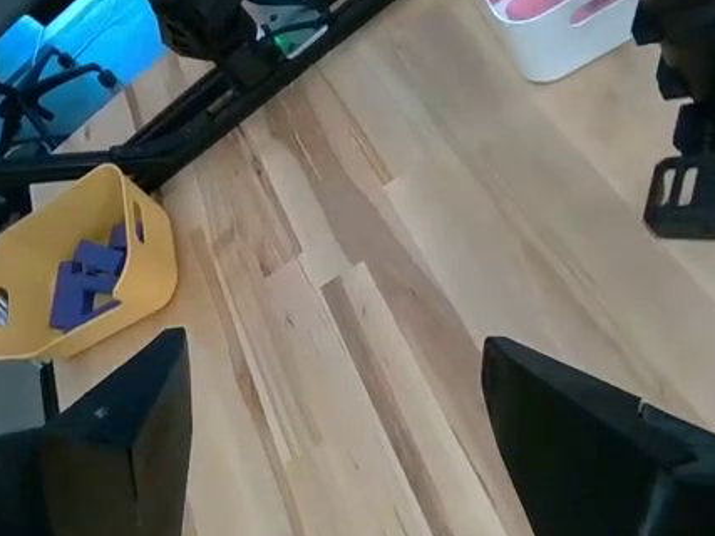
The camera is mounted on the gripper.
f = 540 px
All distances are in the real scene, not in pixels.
- Distance, point column 106, row 215 to point column 123, row 317?
- 123 millimeters.
- Say which is nearer to the lens: point column 702, row 119 or point column 123, row 317.
- Point column 702, row 119.
- For the log: distance between point column 702, row 119 and point column 362, row 265?
- 250 millimeters.
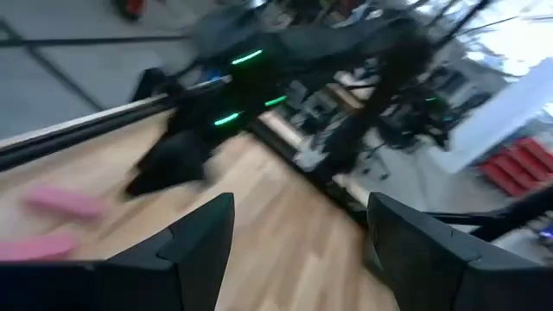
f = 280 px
- Distance, point column 16, row 21 to point column 42, row 232?
- 2180 millimeters.
- Say which is nearer to the lens: point column 42, row 232 or point column 454, row 174.
- Point column 42, row 232.
- For the log: distance between point column 457, row 192 and point column 225, row 60?
- 5423 millimeters.
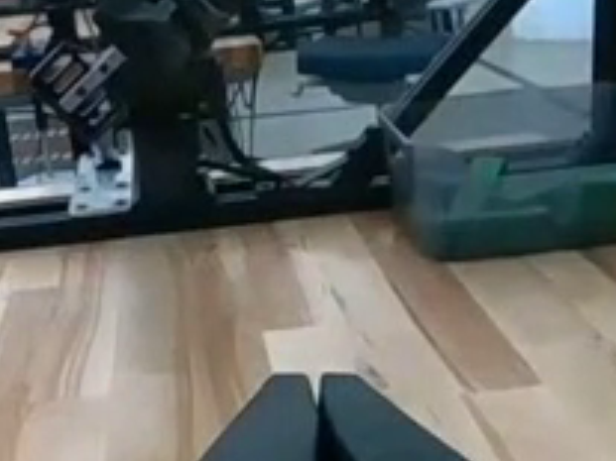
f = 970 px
- Distance, point column 197, row 411 to point column 263, row 355?
- 70 millimeters.
- Say which is nearer to the lens: point column 28, row 215 or point column 263, row 355.
- Point column 263, row 355.
- For the log: distance between point column 102, row 248 and point column 450, row 441?
- 374 millimeters.
